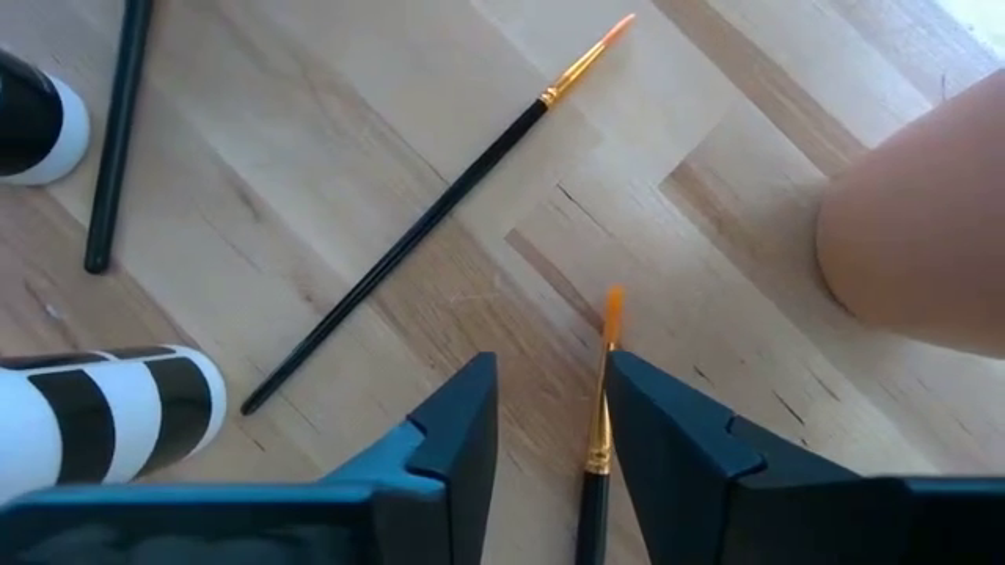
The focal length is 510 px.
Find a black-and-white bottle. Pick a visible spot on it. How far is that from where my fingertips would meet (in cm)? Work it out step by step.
Where the fingertips would meet: at (564, 372), depth ~ 10.9 cm
Black-and-white bottle: at (43, 110), depth ~ 13.8 cm
Forward = object depth - fingertip depth = 13.8 - 10.9 = 2.9 cm
Right of the fingertips ~ -13.9 cm
Down from the fingertips ~ -6.6 cm
Total distance = sqrt(forward**2 + right**2 + down**2) = sqrt(2.9**2 + (-13.9)**2 + (-6.6)**2) = 15.7 cm
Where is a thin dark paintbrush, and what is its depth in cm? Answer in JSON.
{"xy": [556, 91], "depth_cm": 16.1}
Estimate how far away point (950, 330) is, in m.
0.119
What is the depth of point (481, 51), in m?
0.163
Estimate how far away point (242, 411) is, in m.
0.151
